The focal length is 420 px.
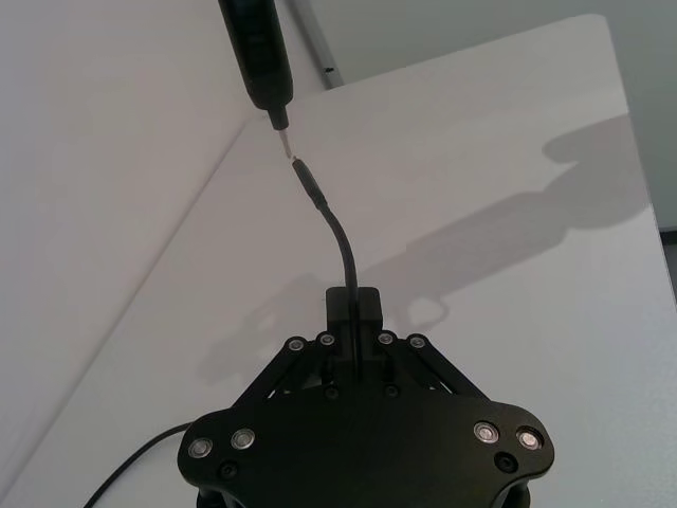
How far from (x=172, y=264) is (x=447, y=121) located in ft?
1.34

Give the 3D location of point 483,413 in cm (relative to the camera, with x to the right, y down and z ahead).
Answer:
(3.9, 4.2, 11.2)

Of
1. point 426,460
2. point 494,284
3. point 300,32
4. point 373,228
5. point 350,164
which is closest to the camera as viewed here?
point 426,460

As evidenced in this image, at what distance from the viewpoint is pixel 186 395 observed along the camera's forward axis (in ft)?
1.21

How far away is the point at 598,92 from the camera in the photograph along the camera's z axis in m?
0.47

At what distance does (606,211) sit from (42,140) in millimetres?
571

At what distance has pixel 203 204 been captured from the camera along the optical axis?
0.65 meters

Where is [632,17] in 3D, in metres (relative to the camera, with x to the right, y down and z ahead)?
(0.562, -0.455, 0.787)

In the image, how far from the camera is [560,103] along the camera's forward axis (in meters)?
0.48

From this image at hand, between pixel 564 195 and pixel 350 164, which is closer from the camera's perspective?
pixel 564 195

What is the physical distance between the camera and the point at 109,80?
1.789 ft

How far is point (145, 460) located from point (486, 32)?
36.75 inches

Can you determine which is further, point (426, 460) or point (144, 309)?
point (144, 309)

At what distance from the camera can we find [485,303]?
329mm

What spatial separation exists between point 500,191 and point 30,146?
19.54 inches

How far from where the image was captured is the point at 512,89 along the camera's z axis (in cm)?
53.8

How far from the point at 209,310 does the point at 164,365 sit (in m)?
0.07

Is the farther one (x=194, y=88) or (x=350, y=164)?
(x=194, y=88)

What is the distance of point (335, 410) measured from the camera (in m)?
0.11

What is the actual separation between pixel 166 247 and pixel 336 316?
0.50 m

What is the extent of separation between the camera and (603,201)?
0.36 m

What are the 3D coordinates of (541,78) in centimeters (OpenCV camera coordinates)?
(26.3, -22.8, 53.3)

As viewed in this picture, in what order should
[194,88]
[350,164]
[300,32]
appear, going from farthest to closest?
1. [300,32]
2. [194,88]
3. [350,164]
